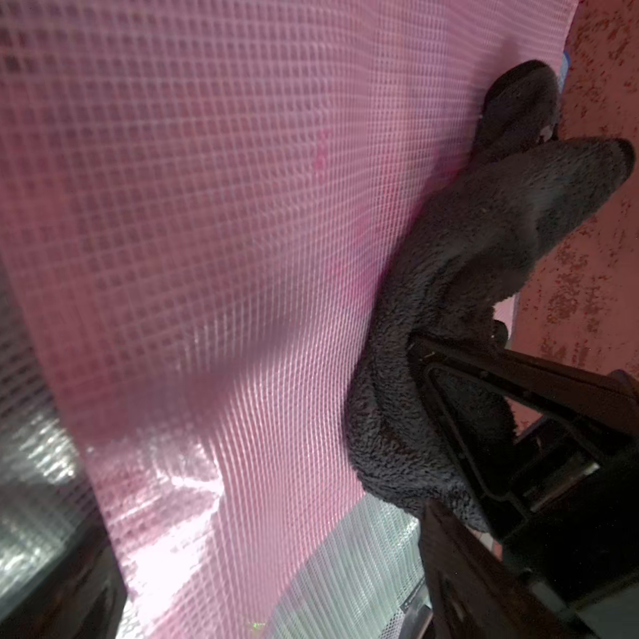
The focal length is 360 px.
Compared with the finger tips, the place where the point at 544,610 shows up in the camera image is lower.
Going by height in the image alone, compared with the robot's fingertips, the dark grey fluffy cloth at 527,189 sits higher.
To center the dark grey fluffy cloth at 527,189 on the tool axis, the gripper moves 111 millimeters to the right and 64 millimeters up.
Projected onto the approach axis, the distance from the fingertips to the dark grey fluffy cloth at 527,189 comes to 102 millimeters.
